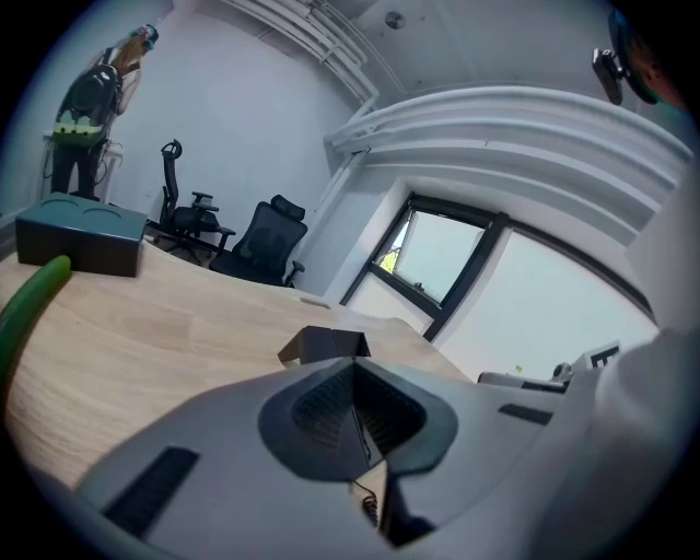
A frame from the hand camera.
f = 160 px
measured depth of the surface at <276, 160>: 1.60 metres
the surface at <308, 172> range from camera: 1.87 metres
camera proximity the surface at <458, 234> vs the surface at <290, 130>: the surface at <458, 234>
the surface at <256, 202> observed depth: 1.72 metres
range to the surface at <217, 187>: 1.40 metres
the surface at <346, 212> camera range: 1.77 metres
